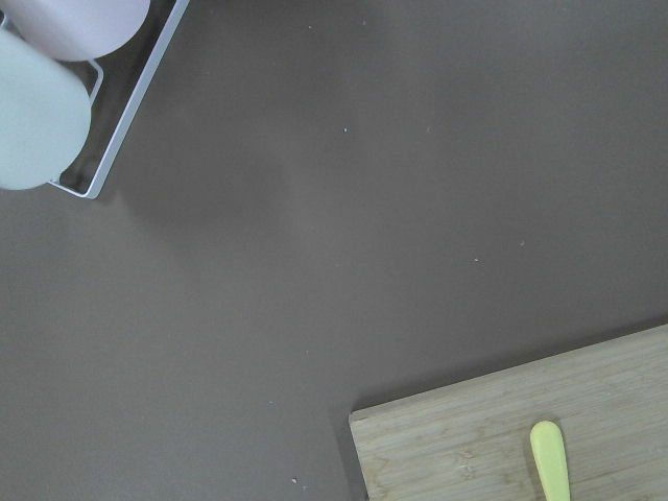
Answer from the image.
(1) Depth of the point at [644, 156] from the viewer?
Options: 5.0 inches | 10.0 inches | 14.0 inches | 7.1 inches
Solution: 14.0 inches
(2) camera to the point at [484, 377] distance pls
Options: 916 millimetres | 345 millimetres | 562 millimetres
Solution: 345 millimetres
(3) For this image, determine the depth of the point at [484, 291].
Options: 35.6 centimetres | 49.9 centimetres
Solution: 35.6 centimetres
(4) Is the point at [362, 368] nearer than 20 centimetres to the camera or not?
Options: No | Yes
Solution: No
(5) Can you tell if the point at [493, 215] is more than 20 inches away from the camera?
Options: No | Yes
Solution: No
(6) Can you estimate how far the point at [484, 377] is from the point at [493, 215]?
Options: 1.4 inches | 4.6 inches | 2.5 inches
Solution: 4.6 inches
